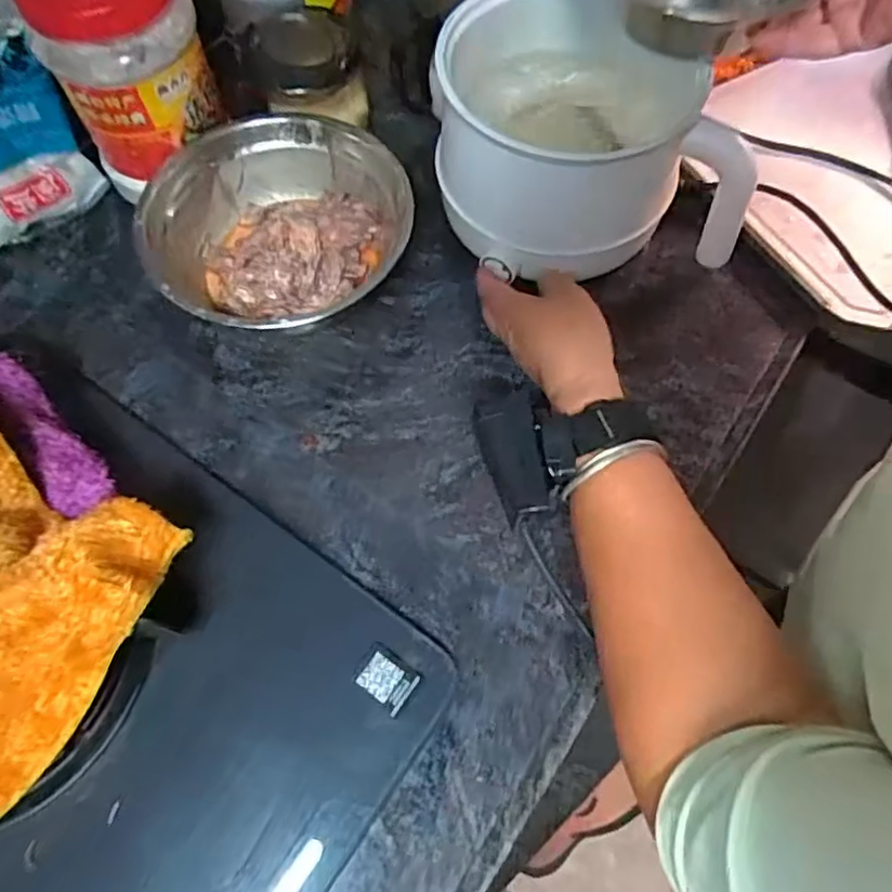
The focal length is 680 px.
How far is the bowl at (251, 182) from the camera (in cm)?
48.2
